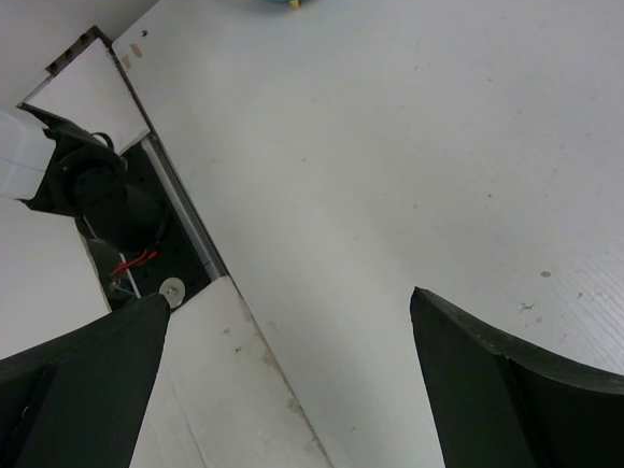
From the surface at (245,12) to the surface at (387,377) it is 41 centimetres.
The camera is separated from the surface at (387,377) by 32 centimetres.
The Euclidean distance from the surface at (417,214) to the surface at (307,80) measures 18 centimetres.
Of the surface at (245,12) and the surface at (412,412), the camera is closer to the surface at (412,412).
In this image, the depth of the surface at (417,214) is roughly 34 centimetres.
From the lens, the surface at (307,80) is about 42 centimetres away.
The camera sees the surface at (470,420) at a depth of 10 centimetres.
